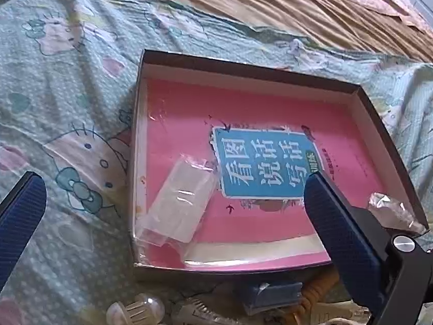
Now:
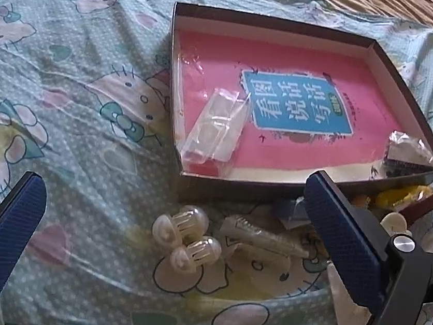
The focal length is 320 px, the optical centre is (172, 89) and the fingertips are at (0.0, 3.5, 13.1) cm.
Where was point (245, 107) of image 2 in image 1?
[212, 176]
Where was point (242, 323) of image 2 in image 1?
out of view
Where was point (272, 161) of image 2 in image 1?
[240, 234]
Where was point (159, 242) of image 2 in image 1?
out of view
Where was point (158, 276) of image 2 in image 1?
out of view
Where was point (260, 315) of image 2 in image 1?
out of view
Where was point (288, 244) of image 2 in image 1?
out of view
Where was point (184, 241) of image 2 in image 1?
out of view
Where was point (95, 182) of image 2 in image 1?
[49, 259]
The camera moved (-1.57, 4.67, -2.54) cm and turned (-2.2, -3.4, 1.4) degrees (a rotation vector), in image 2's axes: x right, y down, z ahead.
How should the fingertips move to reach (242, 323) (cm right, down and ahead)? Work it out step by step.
In image 1: out of view, so can't triangulate
Depth ~ 16.6 cm
Right of the camera ~ 4.6 cm
Down from the camera ~ 15.5 cm
Offset = (right, down, depth) - fingertips = (4.6, 15.5, 16.6) - (0.0, 3.5, 13.1) = (4.6, 12.0, 3.5) cm
Would the fingertips close on that exact spot? no
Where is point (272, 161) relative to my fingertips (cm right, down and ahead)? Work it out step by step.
In image 1: (240, 234)
Lens distortion: too large to triangulate
Depth ~ 27.2 cm
Right of the camera ~ 9.0 cm
Down from the camera ~ 6.5 cm
Offset = (right, down, depth) - fingertips = (9.0, 6.5, 27.2) - (0.0, 3.5, 13.1) = (9.0, 3.0, 14.1) cm
Would the fingertips close on that exact spot? no
